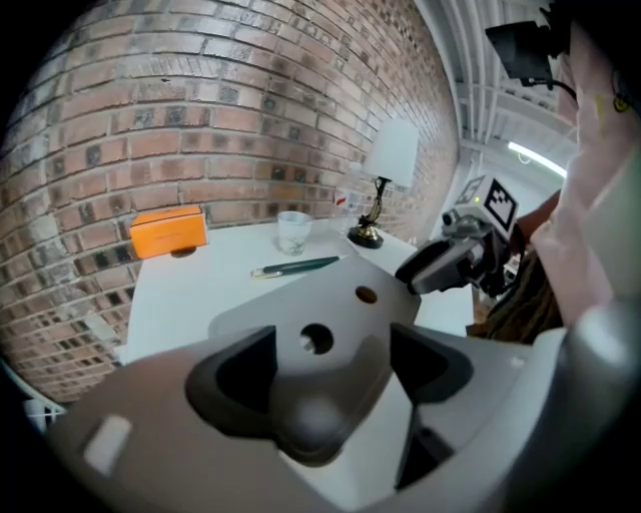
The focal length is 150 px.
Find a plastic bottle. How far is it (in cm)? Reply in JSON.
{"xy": [348, 191], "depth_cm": 37.1}
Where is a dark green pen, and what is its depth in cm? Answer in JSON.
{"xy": [272, 272], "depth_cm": 25.6}
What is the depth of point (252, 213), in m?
0.422
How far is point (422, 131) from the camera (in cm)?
84.0
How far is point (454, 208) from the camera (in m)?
0.180
